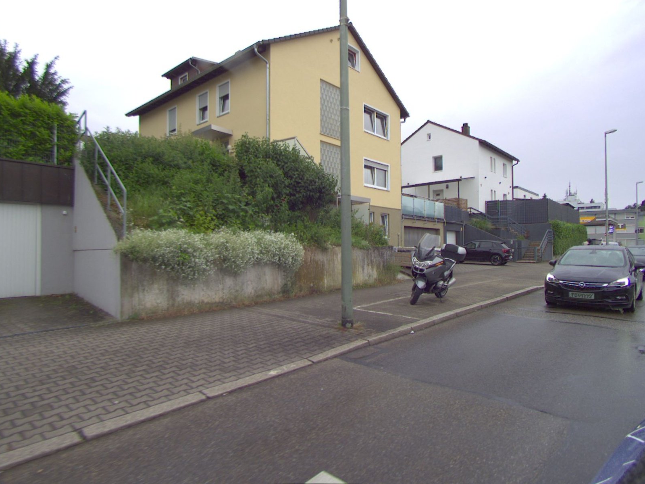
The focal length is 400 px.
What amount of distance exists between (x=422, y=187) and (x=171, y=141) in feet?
94.0

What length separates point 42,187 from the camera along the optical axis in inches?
399

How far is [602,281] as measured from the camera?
8.83 meters

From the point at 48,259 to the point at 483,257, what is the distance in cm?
2152

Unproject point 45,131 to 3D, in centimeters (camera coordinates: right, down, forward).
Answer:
(-740, -284, 1058)

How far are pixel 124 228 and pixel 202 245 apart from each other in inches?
59.3

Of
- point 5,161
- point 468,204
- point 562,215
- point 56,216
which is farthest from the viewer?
point 562,215

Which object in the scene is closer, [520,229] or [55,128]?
[55,128]

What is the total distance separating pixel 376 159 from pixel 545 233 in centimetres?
1832

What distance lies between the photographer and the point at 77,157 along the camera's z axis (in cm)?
932

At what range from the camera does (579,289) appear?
8.97 metres

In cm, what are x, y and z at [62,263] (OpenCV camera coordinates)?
(-690, 55, 1056)

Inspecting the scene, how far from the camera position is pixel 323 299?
9.46 m

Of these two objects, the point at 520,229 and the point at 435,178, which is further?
the point at 435,178

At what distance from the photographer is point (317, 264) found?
10.7 m

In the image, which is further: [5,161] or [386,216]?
[386,216]

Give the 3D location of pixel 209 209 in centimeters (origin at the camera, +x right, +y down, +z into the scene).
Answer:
(-256, -72, 902)

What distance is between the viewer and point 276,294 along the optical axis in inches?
372

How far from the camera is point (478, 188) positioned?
33513 mm

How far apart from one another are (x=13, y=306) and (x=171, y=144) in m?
5.17

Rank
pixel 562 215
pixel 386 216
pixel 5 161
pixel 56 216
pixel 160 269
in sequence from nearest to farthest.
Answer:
pixel 160 269
pixel 5 161
pixel 56 216
pixel 386 216
pixel 562 215

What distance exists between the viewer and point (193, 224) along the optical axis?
8.91m

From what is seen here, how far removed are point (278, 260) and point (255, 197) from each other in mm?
1691
